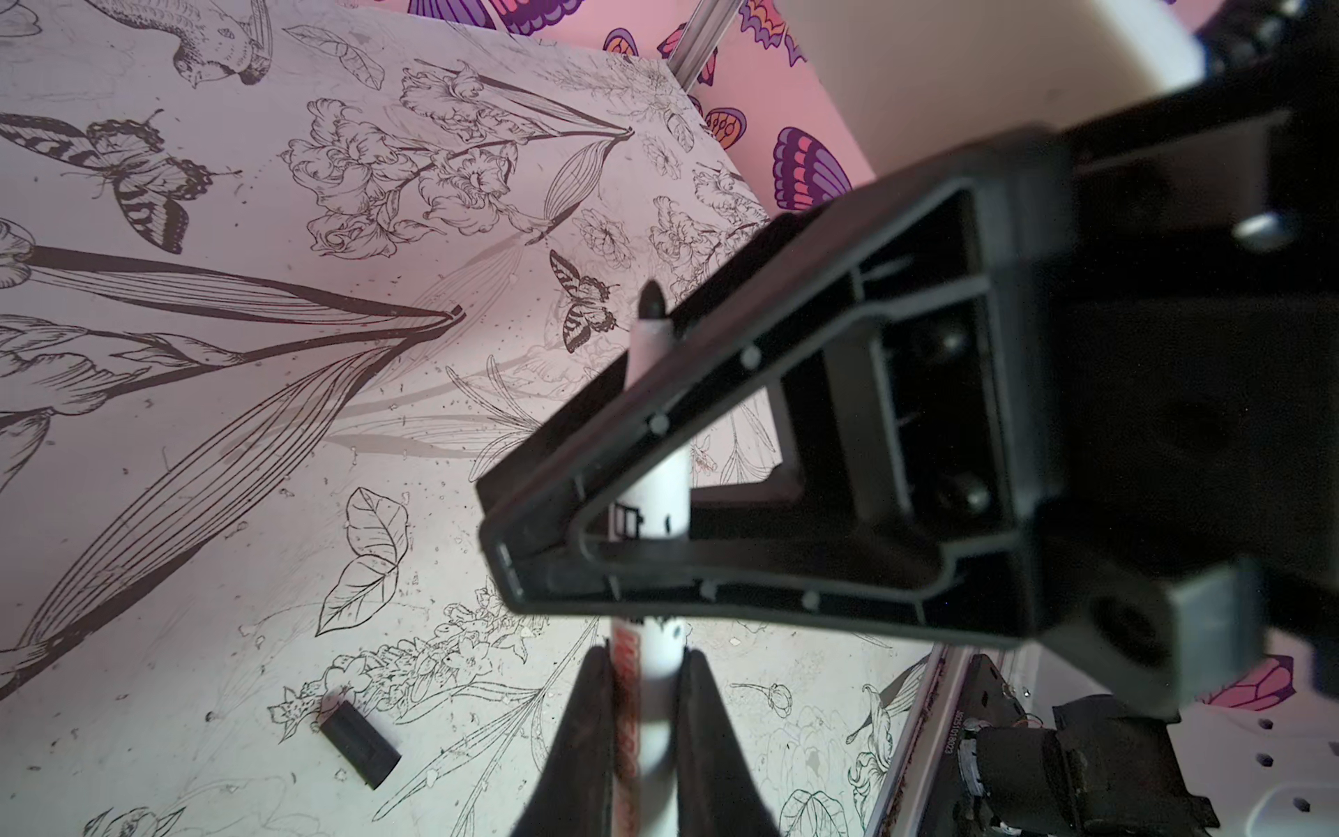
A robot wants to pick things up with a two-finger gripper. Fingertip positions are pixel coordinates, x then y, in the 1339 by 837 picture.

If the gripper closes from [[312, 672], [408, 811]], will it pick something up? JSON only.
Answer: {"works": true}

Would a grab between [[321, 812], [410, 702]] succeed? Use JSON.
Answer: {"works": true}

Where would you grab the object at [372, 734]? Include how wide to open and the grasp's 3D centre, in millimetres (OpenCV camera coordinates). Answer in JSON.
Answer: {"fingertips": [[317, 786], [398, 702]], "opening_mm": 37, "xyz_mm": [-123, 136, 205]}

